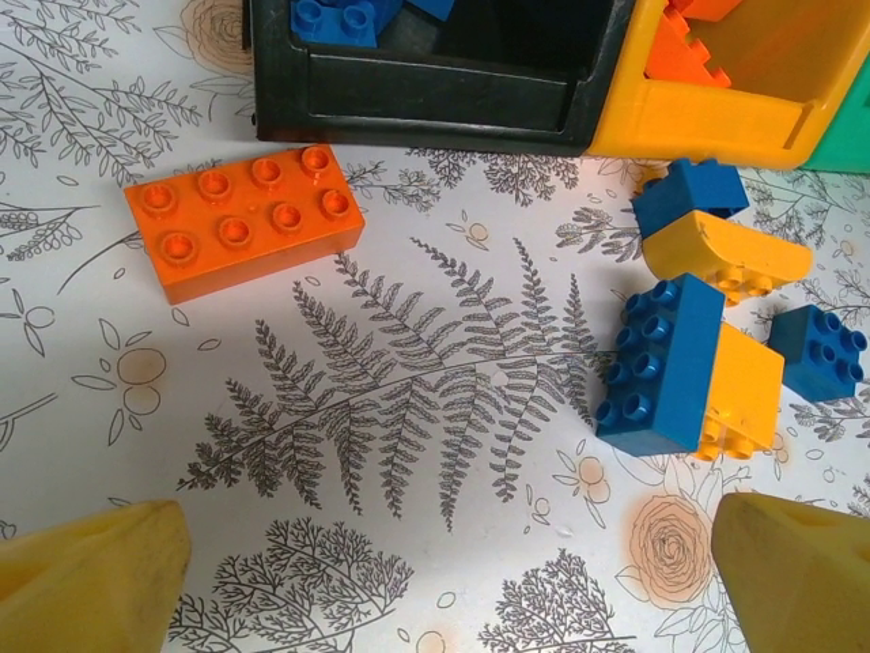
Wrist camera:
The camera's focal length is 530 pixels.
If you flipped this picture across its horizontal axis, on which side of the red-orange lego at (x=222, y=227) would the blue brick at (x=708, y=187) be: right or left?
Answer:
Right.
If the blue lego at (x=650, y=414) is pushed straight away from the red-orange lego at (x=222, y=227), which way does the blue lego at (x=650, y=414) slide in the image, left or right?
Answer:
Right.
With pixel x increasing to the right, is the image centre's x minus the blue lego at (x=650, y=414)'s x-coordinate positive or negative?
Answer:
Negative.
Is a small rightward camera yaw a good way to centre the blue brick at (x=708, y=187)?
Answer:
Yes.
Treating the image as a 2D array with row 0 at the bottom, is the blue lego at (x=650, y=414) in a lower-numbered row than the blue brick at (x=708, y=187)?
Answer:
Yes.
